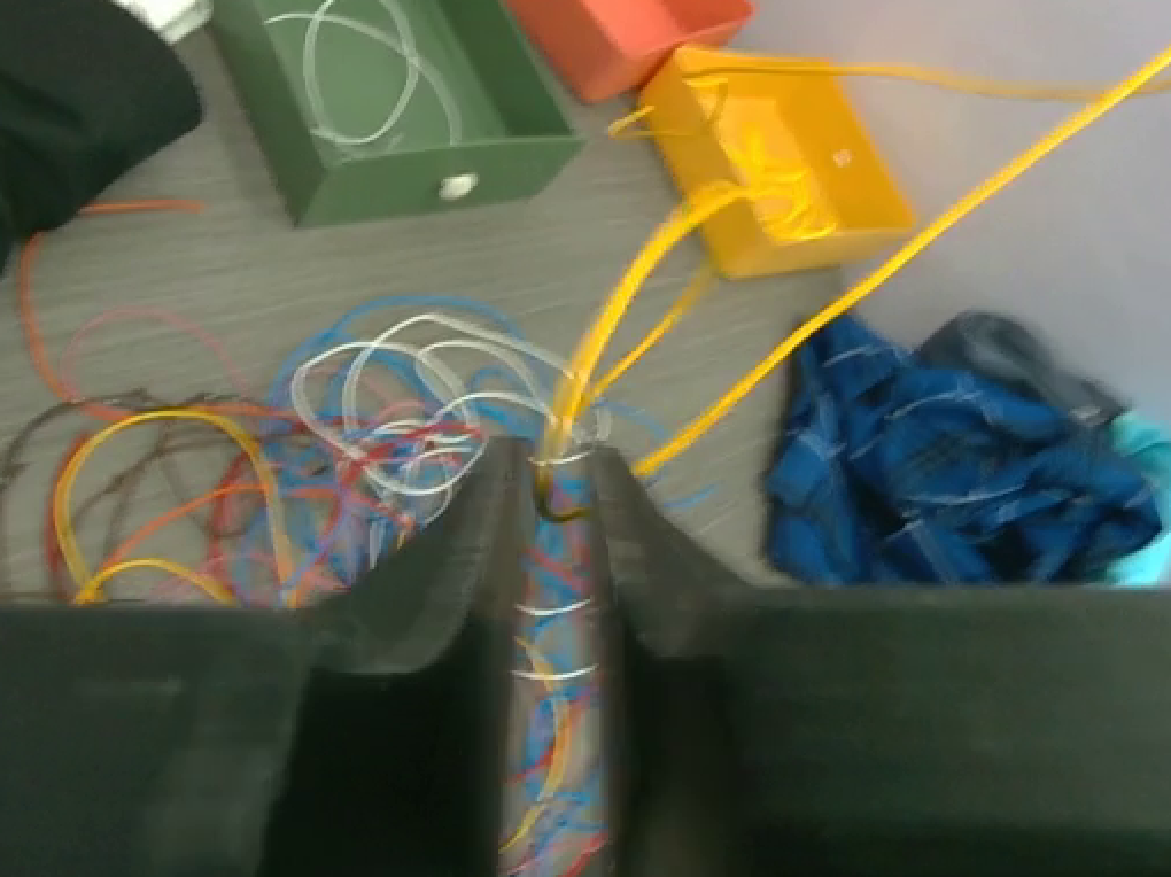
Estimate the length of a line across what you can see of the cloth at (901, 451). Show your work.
True size ≈ 21.3 cm
Opposite edges: (779, 451), (1112, 451)
Size in pixels = 1112 - 779 = 333 px
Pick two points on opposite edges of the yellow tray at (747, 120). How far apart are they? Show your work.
True size ≈ 19.5 cm
Opposite edges: (722, 50), (826, 265)
Size in pixels = sqrt((826 - 722)^2 + (265 - 50)^2) = 239 px
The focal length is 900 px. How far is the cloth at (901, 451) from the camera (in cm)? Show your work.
Depth = focal length * true size / size in pixels = 900 * 21.3 / 333 = 57.6 cm
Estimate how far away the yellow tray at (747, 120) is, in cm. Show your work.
Depth = focal length * true size / size in pixels = 900 * 19.5 / 239 = 73.4 cm
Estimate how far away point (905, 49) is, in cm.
77.5
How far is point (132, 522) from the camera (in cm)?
39.1
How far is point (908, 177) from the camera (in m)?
0.79
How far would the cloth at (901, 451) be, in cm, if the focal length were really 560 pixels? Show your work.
Depth = focal length * true size / size in pixels = 560 * 21.3 / 333 = 35.8 cm
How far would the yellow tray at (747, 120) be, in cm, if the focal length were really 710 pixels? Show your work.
Depth = focal length * true size / size in pixels = 710 * 19.5 / 239 = 57.9 cm
